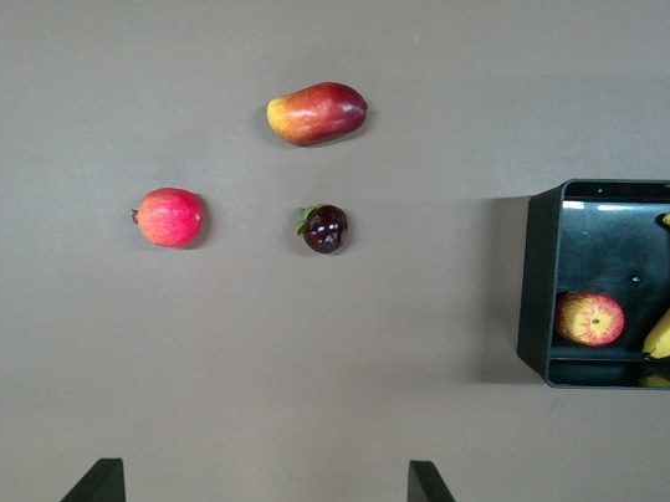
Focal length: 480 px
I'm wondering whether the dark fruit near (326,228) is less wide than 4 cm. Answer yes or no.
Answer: no
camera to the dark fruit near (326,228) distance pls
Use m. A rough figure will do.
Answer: approx. 0.60 m
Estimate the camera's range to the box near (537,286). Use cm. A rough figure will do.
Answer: approx. 60 cm
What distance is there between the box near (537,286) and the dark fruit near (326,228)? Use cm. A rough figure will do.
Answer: approx. 27 cm
